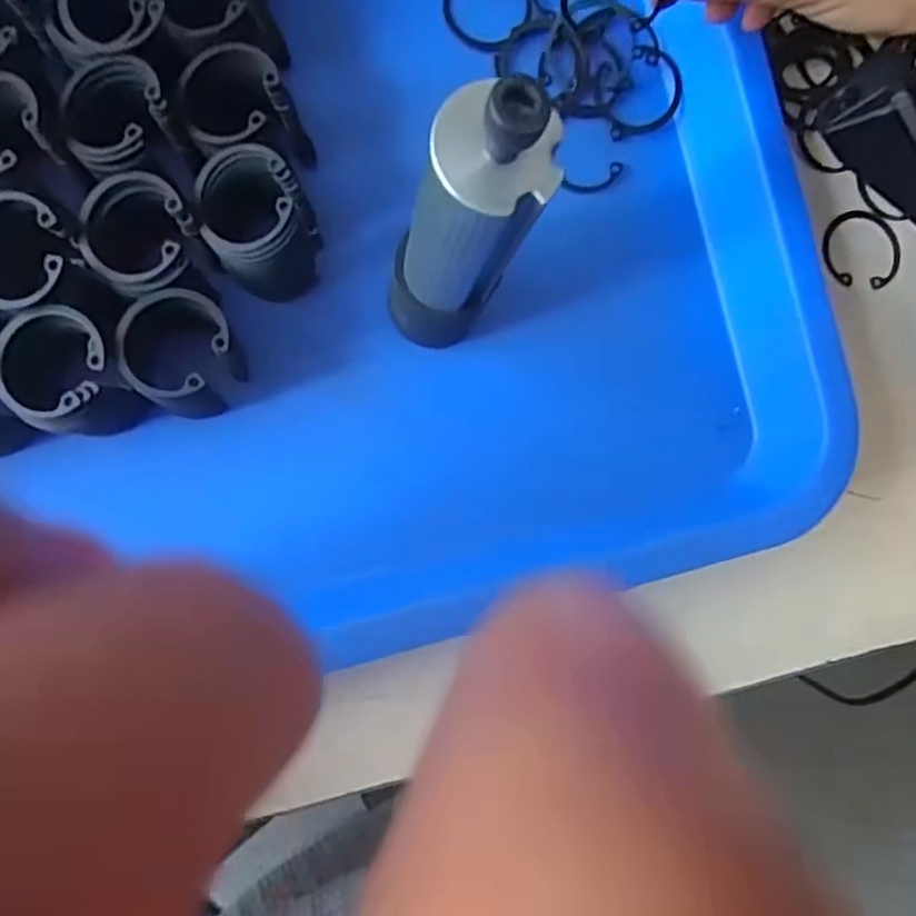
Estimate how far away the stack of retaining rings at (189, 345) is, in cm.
24.2
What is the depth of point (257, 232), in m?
0.226
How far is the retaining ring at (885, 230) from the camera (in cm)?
30.3
